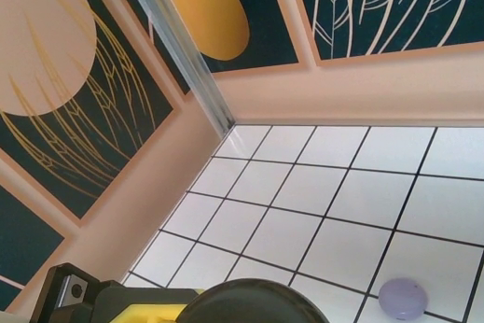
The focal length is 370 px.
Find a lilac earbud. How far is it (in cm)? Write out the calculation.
Pixel: (403, 299)
Endpoints: (401, 321), (405, 277)
Size in pixels = sqrt((405 - 401)^2 + (321 - 277)^2) = 44 px
Physical size: about 5.0 cm
Depth = focal length * physical size / size in pixels = 370 * 5.0 / 44 = 42.0 cm
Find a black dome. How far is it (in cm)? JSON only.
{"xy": [259, 315], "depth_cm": 9.8}
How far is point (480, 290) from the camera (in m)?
0.394
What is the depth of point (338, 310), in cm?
45.7
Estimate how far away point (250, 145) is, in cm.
76.2
